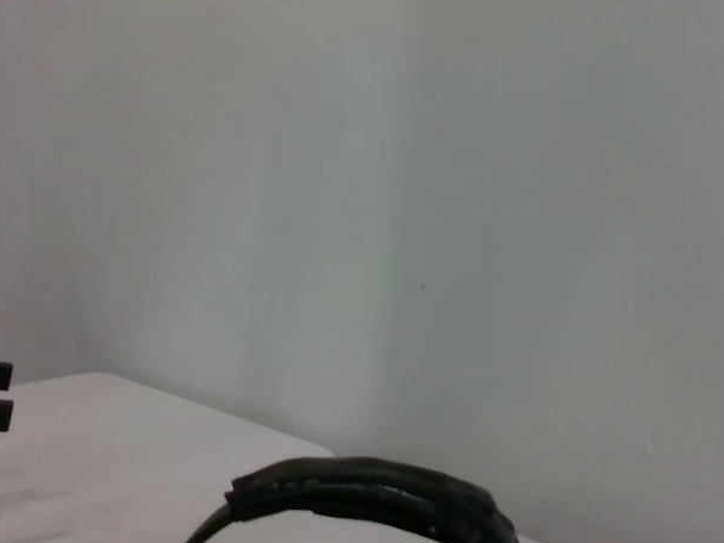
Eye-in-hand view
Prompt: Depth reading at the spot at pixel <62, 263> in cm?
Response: 94.2 centimetres

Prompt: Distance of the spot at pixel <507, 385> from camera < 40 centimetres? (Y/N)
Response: N

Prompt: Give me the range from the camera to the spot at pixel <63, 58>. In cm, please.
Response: 89.6 centimetres

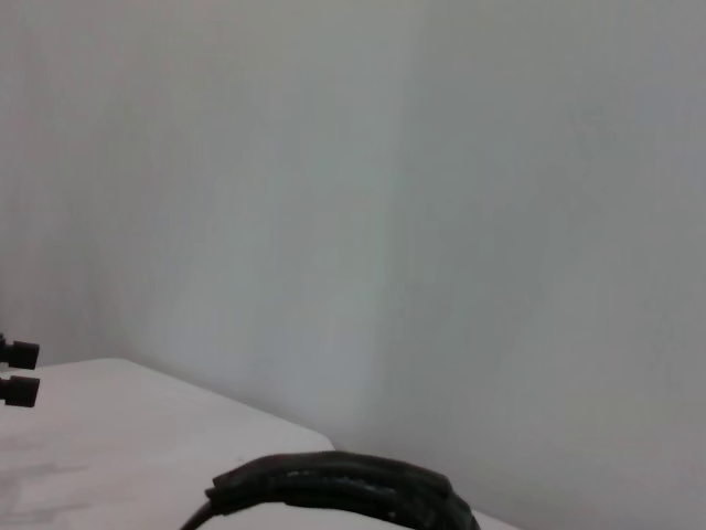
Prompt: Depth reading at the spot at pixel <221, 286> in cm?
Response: 74.6 centimetres

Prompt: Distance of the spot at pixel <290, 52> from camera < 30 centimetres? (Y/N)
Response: N

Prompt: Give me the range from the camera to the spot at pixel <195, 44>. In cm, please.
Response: 75.5 centimetres

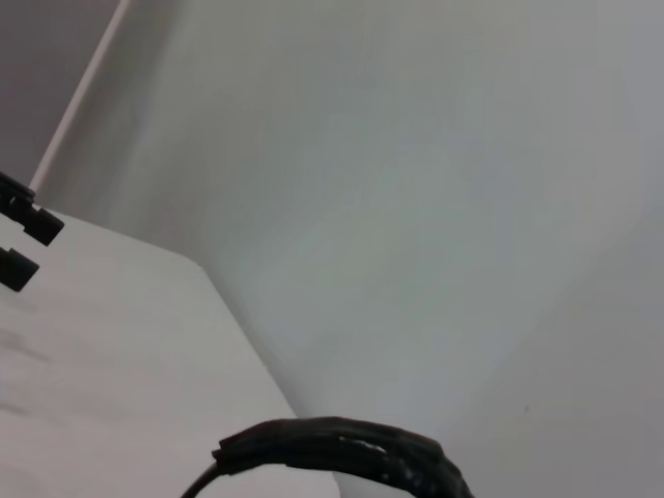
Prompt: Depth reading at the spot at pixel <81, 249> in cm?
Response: 62.2 centimetres

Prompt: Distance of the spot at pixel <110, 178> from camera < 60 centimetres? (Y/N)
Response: N

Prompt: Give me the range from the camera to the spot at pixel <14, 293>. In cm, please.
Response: 48.3 centimetres

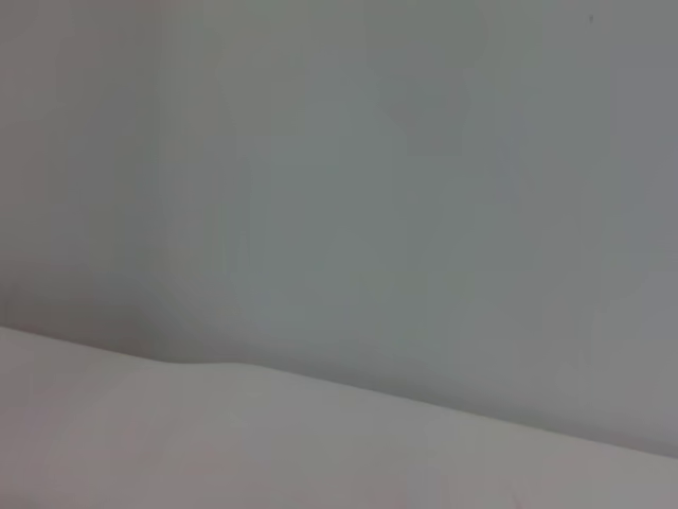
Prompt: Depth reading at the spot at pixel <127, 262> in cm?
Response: 43.4 centimetres

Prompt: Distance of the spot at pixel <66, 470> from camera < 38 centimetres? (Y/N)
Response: Y

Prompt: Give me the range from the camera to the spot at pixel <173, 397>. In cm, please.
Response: 36.1 centimetres

